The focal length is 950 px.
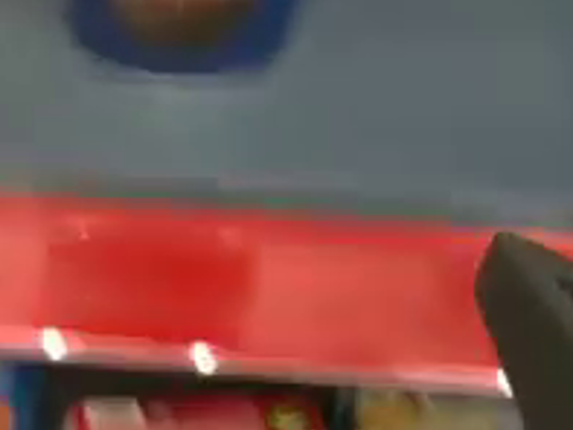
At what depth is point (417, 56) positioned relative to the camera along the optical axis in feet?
0.981

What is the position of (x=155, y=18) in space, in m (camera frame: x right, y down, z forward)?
(-0.035, -0.052, 0.258)

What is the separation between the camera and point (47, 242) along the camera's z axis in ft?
0.781

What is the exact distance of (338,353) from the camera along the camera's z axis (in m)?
0.259

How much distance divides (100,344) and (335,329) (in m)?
0.061

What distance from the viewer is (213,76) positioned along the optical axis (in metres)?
0.272

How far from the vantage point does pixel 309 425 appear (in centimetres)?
56.1

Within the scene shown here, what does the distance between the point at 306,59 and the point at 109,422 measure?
1.019 feet

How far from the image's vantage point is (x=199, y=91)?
10.74 inches

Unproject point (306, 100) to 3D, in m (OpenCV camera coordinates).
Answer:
(0.004, -0.031, 0.276)

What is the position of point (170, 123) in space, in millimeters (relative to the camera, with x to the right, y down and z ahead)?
(-32, -25, 261)

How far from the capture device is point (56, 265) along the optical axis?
24.0cm

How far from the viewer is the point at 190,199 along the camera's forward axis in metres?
0.246

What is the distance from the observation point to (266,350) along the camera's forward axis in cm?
25.6
